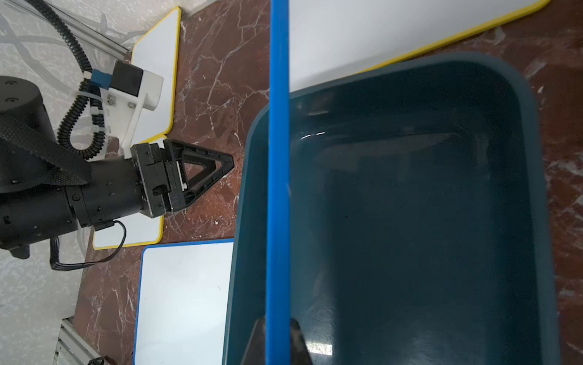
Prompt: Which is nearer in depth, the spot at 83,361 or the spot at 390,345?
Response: the spot at 390,345

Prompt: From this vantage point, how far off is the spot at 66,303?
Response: I'd estimate 26in.

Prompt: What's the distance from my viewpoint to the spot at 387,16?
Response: The depth is 12in.

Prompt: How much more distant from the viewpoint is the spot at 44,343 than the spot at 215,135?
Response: That's about 7in.

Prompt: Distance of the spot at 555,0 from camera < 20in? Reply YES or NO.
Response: YES

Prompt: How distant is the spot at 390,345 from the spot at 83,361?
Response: 27in or so.

